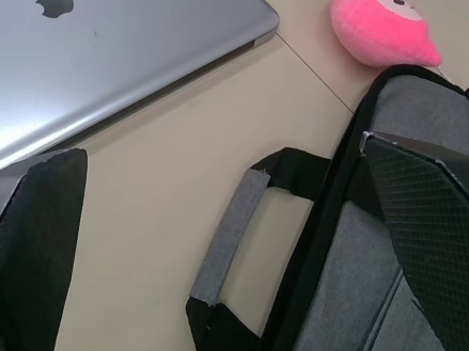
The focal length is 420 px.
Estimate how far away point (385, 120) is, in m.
0.326
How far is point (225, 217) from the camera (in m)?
0.297
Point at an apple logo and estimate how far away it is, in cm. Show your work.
Location: (56, 3)
Opposite edges: (41, 4), (73, 4)
Apparent span = 73 - 41 = 32 px
Real span ~ 2.7 cm
Distance from the camera = focal length * real span / apparent span = 420 * 2.7 / 32 = 35.4 cm
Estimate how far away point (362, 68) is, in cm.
37.9
